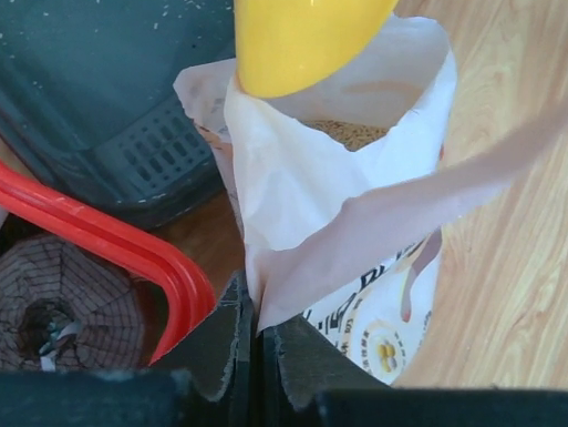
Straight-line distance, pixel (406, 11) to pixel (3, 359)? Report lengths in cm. 39.3 centimetres
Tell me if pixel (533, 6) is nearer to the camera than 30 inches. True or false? True
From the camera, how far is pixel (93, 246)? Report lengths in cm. 15.3 centimetres
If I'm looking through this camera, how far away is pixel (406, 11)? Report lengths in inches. 16.1 inches
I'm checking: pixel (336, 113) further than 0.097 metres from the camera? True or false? True
